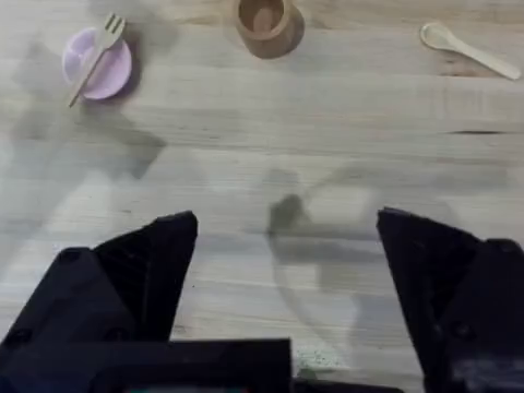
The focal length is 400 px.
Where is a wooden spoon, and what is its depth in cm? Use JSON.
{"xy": [469, 51], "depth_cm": 41.3}
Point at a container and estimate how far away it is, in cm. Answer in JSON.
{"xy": [265, 24], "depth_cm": 41.0}
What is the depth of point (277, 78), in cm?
43.4
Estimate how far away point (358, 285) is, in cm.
42.9
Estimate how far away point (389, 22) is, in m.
0.42
